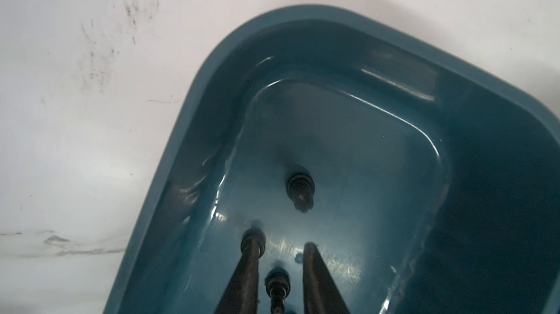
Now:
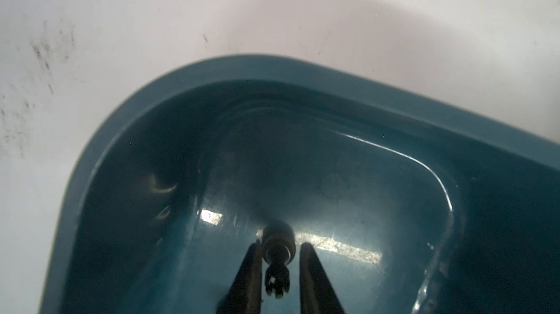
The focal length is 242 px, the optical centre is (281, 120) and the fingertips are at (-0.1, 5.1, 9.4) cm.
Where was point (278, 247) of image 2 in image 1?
[300, 182]
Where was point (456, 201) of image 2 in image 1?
[447, 166]
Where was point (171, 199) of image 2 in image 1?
[216, 150]
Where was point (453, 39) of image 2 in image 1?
[449, 38]
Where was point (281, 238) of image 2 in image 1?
[303, 177]
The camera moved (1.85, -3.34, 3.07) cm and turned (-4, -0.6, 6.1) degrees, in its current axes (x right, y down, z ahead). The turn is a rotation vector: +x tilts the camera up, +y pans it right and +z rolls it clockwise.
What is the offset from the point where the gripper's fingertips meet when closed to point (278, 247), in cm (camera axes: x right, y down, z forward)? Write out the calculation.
Same point in image 1: (300, 182)
Lens distortion: small
Corrected for the turn = (300, 182) rotated by (4, 0.6, -6.1) degrees = (308, 162)
Parallax in y = 162 - 247 = -85 px
Pixels from centre = 162 - 120 = 42 px
Depth = (focal length · move down - pixels from centre · move ahead) / parallax = (242 · (-3.34) - 42 · 3.07) / (-85) = (-808.28 - 128.94) / (-85) = -937.22 / (-85) = 11.0 cm
Right of the camera ≈ -0.2 cm
Down from the camera ≈ 5.4 cm
From the fingertips = (right, down, depth) - fingertips = (-0.2, 5.4, 11.0) - (-0.1, 5.1, 9.4) = (-0.1, 0.3, 1.6) cm
Is that point where the fingertips would close? maybe
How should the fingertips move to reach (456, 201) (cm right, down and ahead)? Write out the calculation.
Same point in image 1: (447, 166)
Lens distortion: small
Corrected for the turn = (447, 166) rotated by (4, 0.6, -6.1) degrees = (452, 131)
Parallax in y = 131 - 201 = -70 px
Pixels from centre = 131 - 120 = 11 px
Depth = (focal length · move down - pixels from centre · move ahead) / parallax = (242 · (-3.34) - 11 · 3.07) / (-70) = (-808.28 - 33.77) / (-70) = -842.05 / (-70) = 12.0 cm
Right of the camera ≈ 8.7 cm
Down from the camera ≈ 3.8 cm
From the fingertips = (right, down, depth) - fingertips = (8.7, 3.8, 12.0) - (-0.1, 5.1, 9.4) = (8.8, -1.3, 2.6) cm
Is that point where the fingertips would close? no
